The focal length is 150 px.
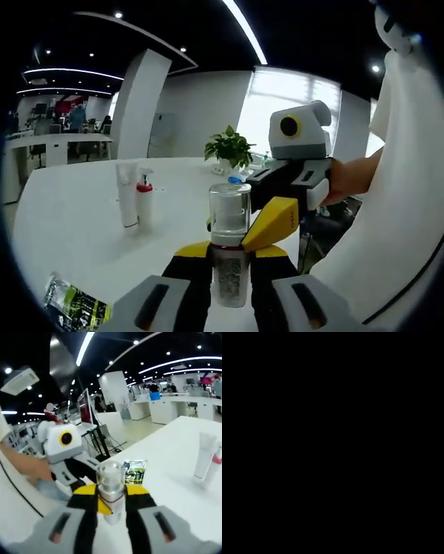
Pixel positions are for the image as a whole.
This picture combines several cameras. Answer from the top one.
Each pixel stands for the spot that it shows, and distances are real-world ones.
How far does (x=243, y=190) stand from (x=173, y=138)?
129.29 inches

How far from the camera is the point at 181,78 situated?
2849 millimetres

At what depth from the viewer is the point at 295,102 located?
2.092m

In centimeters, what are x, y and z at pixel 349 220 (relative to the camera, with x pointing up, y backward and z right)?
(-49.3, -113.8, 131.4)

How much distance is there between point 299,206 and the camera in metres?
0.114

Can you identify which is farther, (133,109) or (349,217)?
(133,109)

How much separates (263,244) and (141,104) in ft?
9.225

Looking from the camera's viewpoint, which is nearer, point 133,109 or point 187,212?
point 187,212

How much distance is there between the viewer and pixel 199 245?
0.311 feet

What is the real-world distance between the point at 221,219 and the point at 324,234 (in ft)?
5.436

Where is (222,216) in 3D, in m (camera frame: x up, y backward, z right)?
(-0.027, -0.093, -0.004)

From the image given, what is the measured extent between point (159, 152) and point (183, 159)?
2.150 meters

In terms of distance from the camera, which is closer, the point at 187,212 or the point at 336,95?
the point at 187,212

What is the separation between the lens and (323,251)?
1225 mm

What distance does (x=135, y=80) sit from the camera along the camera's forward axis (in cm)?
172.4

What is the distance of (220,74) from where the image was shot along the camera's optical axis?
2497mm

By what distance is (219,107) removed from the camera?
2587mm
